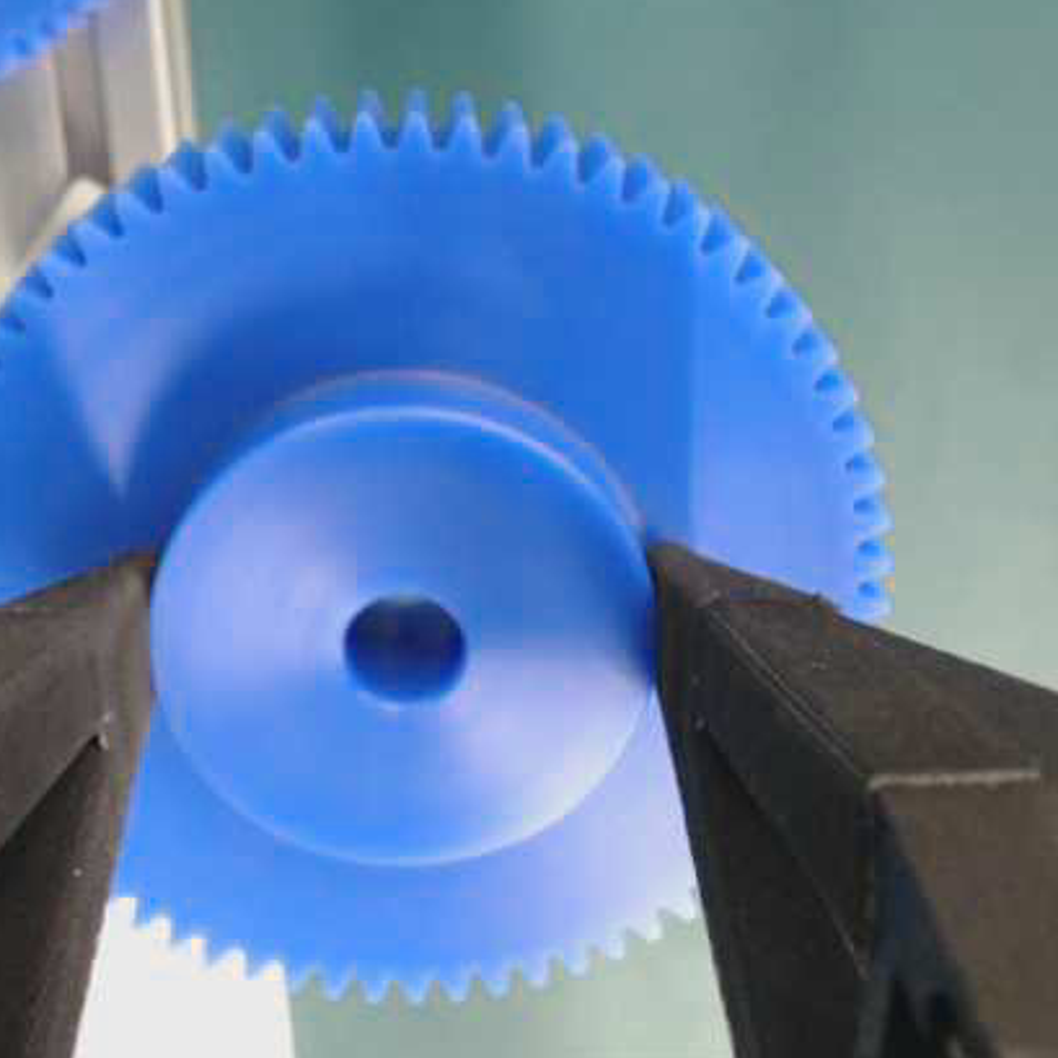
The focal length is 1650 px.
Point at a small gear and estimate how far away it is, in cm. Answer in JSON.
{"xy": [415, 557], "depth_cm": 15.2}
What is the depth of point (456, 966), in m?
0.177
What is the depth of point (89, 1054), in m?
0.333
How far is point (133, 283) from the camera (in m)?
0.159
